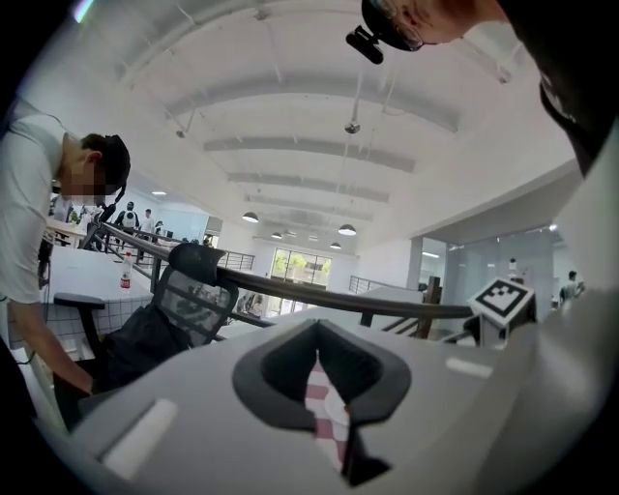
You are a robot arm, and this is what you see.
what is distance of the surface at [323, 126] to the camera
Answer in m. 2.410 m from the camera.
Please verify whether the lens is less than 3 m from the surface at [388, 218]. Nope.
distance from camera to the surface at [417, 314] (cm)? 62.9 cm from the camera.
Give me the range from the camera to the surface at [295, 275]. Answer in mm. 6028 mm, roughly.
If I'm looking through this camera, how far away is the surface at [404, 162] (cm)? About 279.3 cm from the camera.
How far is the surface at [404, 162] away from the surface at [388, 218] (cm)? Around 172.6 cm.
